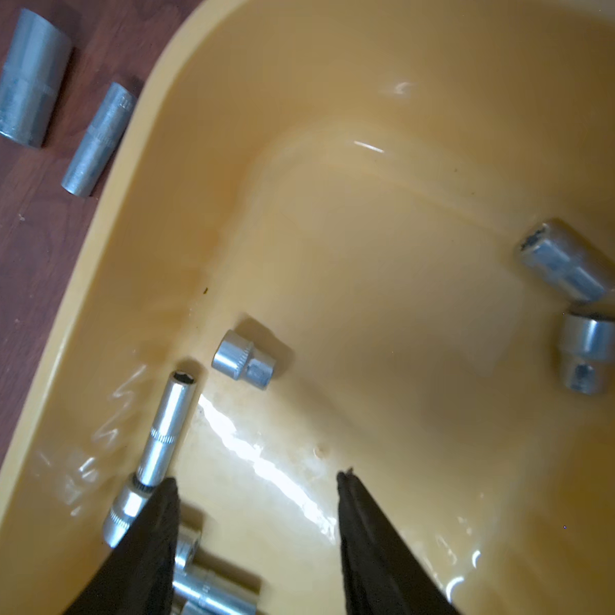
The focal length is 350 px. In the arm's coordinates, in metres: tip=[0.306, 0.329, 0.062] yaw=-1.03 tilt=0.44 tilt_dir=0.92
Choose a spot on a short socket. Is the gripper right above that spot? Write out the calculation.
Short socket: at (240, 360)
Where the gripper would land: (287, 432)
Gap right in the image: about -0.017 m
Gap up in the image: about 0.029 m
Image right, in the arm's axes = (cos(yaw), sin(yaw)) = (cos(-1.03), sin(-1.03)) = (0.515, -0.857)
Image up, in the arm's axes = (-sin(yaw), cos(yaw)) = (0.857, 0.515)
Move = gap right * image right + gap up * image up = -0.017 * (0.515, -0.857) + 0.029 * (0.857, 0.515) = (0.016, 0.030) m
New position = tip + move = (0.306, 0.329) + (0.016, 0.030) = (0.322, 0.359) m
Length of the move = sqrt(0.016^2 + 0.030^2) = 0.034 m
Lined up (within 0.02 m)? 0.034 >= 0.02, so no
